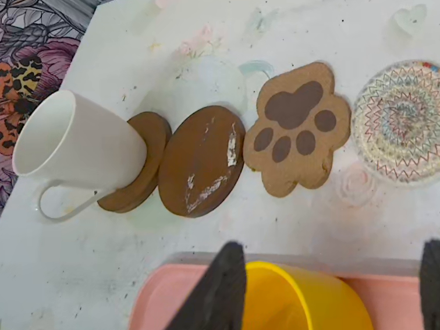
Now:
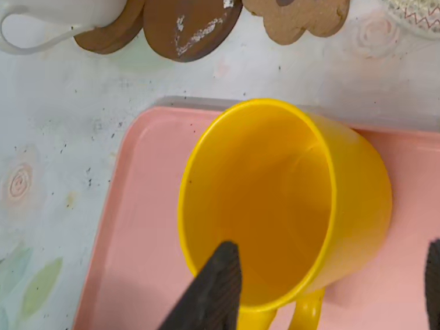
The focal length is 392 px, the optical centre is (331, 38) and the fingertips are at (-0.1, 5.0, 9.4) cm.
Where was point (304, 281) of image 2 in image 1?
out of view
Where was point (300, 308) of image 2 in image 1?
out of view
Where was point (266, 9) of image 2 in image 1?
[264, 165]
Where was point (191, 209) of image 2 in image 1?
out of view
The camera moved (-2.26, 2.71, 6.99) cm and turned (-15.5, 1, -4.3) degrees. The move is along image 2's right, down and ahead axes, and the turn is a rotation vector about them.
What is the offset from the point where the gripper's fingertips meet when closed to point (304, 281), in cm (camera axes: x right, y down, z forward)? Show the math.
Same point in image 1: out of view, so can't triangulate
Estimated depth ≈ 15.1 cm
Right of the camera ≈ -1.0 cm
Down from the camera ≈ 8.7 cm
From the fingertips = (right, down, depth) - fingertips = (-1.0, 8.7, 15.1) - (-0.1, 5.0, 9.4) = (-0.9, 3.7, 5.7) cm
Would closing now pinch that exact spot? no
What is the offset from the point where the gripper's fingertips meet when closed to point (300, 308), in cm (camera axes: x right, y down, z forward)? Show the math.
Same point in image 1: out of view, so can't triangulate
Estimated depth ≈ 21.6 cm
Right of the camera ≈ -1.7 cm
Down from the camera ≈ 13.9 cm
From the fingertips = (right, down, depth) - fingertips = (-1.7, 13.9, 21.6) - (-0.1, 5.0, 9.4) = (-1.6, 8.9, 12.2) cm
Would closing now pinch that exact spot? no
